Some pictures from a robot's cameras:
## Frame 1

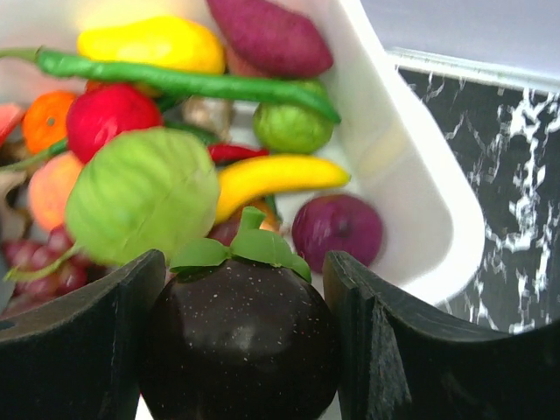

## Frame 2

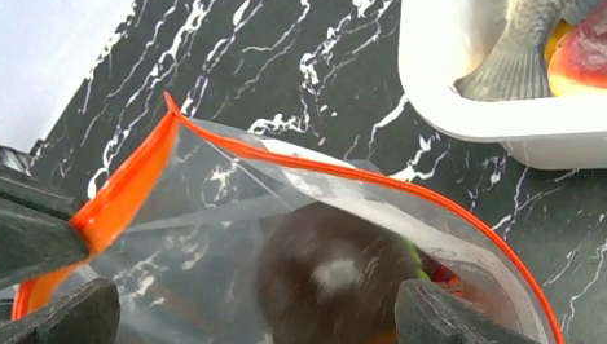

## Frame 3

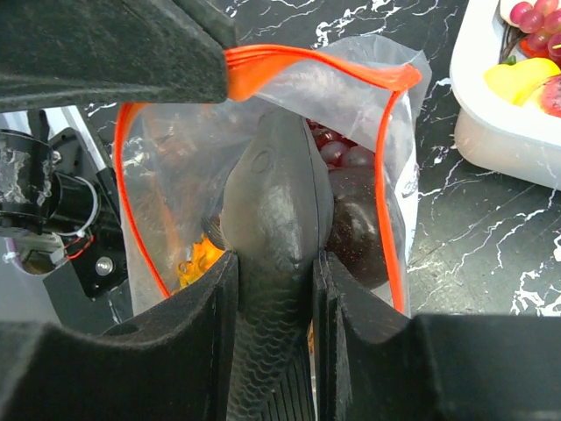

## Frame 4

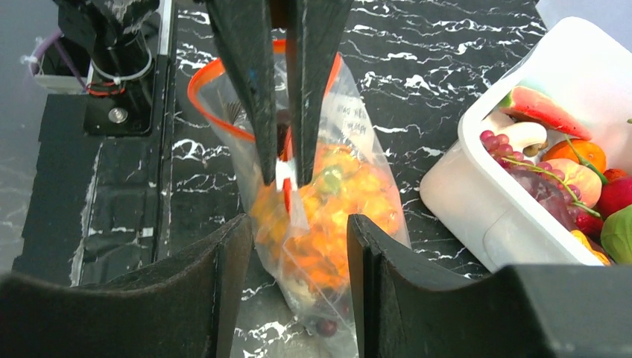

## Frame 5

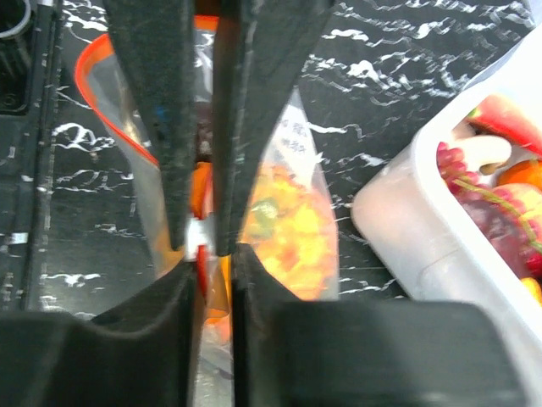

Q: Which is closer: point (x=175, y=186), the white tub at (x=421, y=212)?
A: Point (x=175, y=186).
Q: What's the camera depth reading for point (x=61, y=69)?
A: I'd estimate 34.5 cm.
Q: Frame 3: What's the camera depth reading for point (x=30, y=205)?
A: That's 31.9 cm.
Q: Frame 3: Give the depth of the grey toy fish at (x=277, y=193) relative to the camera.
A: Looks like 13.3 cm.
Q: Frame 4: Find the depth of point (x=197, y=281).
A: Around 7.8 cm.
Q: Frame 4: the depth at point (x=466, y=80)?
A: Somewhere near 53.7 cm.
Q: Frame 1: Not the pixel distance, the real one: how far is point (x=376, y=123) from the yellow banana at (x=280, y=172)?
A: Estimated: 9.3 cm.
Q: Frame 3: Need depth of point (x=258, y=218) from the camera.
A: Approximately 13.3 cm.
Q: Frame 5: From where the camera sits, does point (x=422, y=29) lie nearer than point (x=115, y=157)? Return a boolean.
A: false
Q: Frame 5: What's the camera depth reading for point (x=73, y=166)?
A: It's 32.5 cm away.
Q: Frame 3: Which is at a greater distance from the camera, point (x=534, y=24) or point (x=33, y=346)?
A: Point (x=534, y=24) sits farther back.
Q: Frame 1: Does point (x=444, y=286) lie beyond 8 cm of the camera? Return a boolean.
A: true
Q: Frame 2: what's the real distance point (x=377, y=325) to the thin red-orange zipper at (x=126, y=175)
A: Straight line: 11.1 cm.
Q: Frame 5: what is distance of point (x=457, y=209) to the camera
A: 27.3 cm or so.
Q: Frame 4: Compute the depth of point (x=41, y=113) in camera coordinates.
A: Point (x=41, y=113) sits about 36.1 cm away.
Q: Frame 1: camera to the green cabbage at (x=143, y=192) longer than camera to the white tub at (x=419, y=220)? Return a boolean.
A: false
